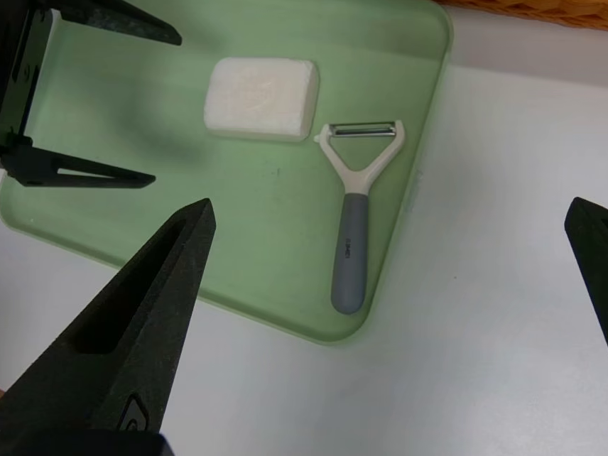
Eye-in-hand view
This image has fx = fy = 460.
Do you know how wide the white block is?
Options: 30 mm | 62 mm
62 mm
